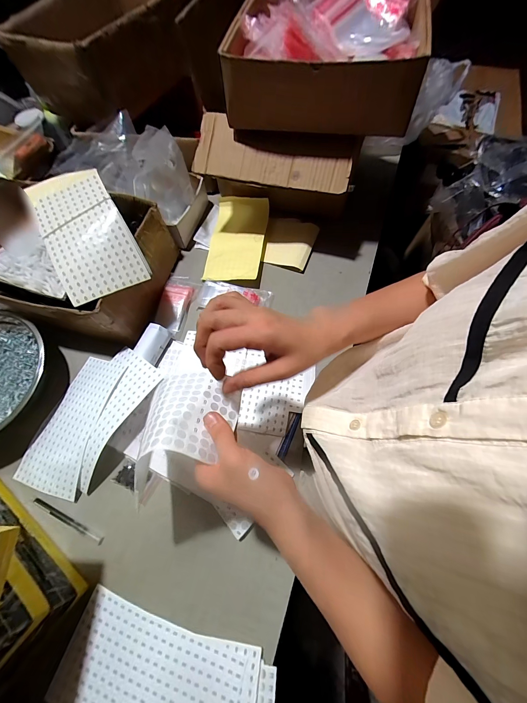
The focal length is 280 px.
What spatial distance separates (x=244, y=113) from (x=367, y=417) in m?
0.510

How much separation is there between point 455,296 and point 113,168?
2.507ft

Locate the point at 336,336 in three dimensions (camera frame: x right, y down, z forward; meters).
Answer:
(0.078, -0.016, 0.301)

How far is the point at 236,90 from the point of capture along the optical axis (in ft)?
1.403

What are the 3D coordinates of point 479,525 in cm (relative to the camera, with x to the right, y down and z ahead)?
(11.2, 9.0, 14.5)

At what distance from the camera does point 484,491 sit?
0.150 m

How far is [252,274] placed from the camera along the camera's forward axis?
0.581m

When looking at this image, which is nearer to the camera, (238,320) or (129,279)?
(238,320)

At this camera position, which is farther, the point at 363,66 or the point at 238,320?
the point at 363,66

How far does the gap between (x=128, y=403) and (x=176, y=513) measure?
0.186m

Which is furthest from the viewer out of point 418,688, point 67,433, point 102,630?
point 67,433

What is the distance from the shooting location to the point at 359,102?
0.417 m

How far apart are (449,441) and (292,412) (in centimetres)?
31.4

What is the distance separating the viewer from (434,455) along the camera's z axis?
18.0 centimetres

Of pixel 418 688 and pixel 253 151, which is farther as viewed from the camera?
pixel 253 151

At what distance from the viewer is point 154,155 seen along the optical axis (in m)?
0.554

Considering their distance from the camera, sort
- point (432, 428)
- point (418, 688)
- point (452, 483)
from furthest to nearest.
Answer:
point (418, 688) → point (432, 428) → point (452, 483)

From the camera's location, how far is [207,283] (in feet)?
1.928

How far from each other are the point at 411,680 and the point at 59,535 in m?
0.473

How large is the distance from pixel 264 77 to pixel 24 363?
0.616 m

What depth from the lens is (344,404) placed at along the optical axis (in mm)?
286

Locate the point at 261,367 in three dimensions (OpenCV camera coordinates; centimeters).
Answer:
(-0.2, 1.6, 28.2)

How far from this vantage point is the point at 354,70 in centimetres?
38.3
